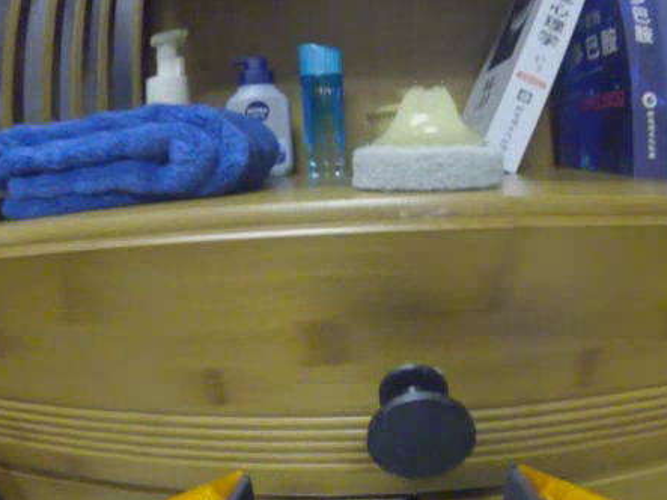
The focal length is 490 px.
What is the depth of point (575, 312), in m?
0.200
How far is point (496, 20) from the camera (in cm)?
47.4
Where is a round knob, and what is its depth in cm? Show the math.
Location: (420, 420)
Edges: (371, 421), (473, 421)
Span in pixels = 473 − 371 = 102 px
Physical span ≈ 3.6 cm
Distance = focal length × physical span / span in pixels = 490 × 3.6 / 102 = 17.3 cm
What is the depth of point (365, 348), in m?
0.202
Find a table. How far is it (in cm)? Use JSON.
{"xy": [610, 193], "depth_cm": 20.6}
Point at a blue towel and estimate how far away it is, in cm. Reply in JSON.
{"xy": [112, 158], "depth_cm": 22.9}
